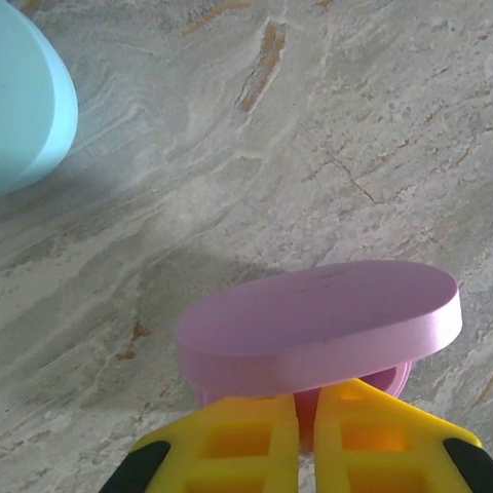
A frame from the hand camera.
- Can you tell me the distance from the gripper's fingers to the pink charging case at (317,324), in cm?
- ~3.0 cm.
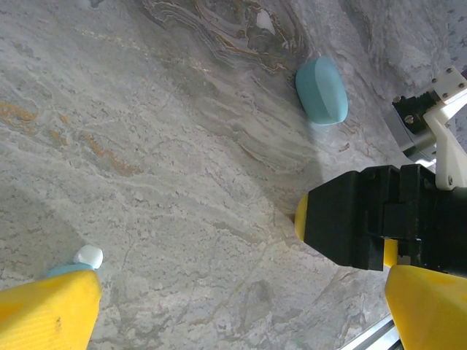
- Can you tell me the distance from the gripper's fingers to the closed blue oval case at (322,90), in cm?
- ~19.0 cm.
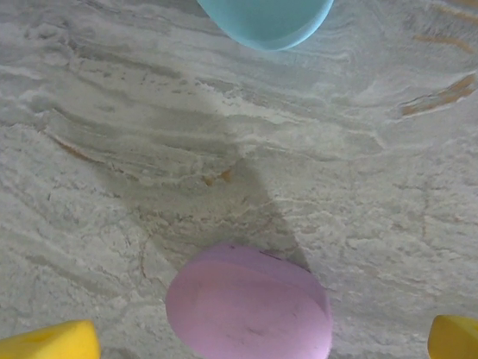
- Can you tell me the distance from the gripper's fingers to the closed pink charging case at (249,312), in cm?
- ~1.9 cm.
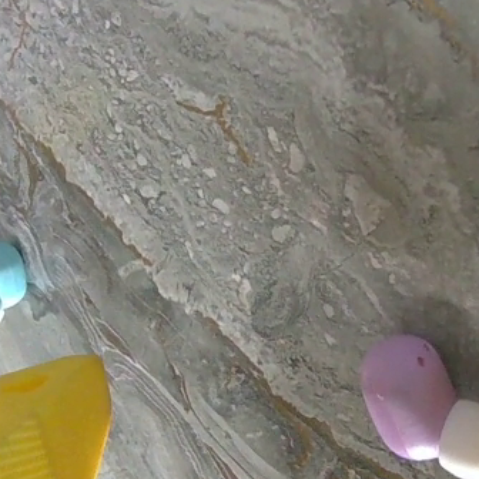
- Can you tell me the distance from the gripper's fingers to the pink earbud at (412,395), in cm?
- ~1.8 cm.
